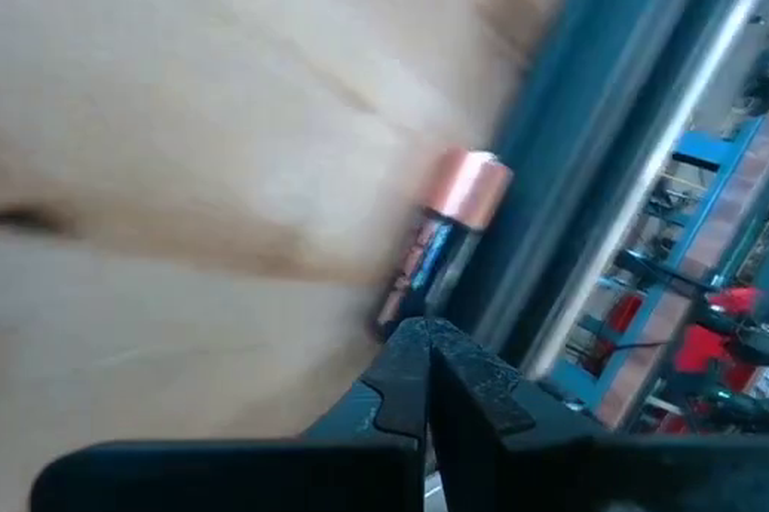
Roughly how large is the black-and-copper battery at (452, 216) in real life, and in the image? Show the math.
Actual size ≈ 5.0 cm
Opposite edges: (400, 321), (485, 151)
Size in pixels = √((485 − 400)² + (321 − 151)²) = 190 px
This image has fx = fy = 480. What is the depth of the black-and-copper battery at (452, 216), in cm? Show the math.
Distance = focal length × actual size / size in pixels = 480 × 5.0 / 190 = 12.6 cm
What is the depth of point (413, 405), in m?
0.066
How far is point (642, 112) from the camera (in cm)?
14.3
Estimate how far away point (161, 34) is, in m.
0.061
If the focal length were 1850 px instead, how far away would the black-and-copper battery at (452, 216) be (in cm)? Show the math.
Distance = focal length × actual size / size in pixels = 1850 × 5.0 / 190 = 48.7 cm
